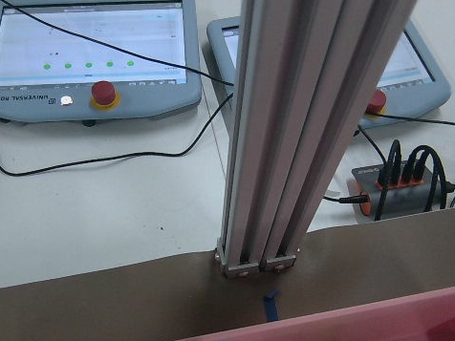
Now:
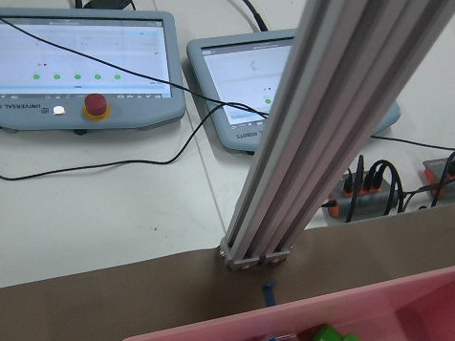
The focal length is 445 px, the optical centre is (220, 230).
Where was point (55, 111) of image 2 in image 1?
[63, 101]
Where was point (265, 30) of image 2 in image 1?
hidden
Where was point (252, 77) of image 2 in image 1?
hidden
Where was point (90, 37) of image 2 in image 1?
[105, 22]
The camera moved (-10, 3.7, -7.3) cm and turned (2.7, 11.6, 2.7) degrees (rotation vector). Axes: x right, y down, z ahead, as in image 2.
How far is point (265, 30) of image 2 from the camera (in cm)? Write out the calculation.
In image 1: hidden, so can't triangulate
Depth: about 70.4 cm
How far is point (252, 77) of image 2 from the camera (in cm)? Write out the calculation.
In image 1: hidden, so can't triangulate
Depth: about 65.8 cm
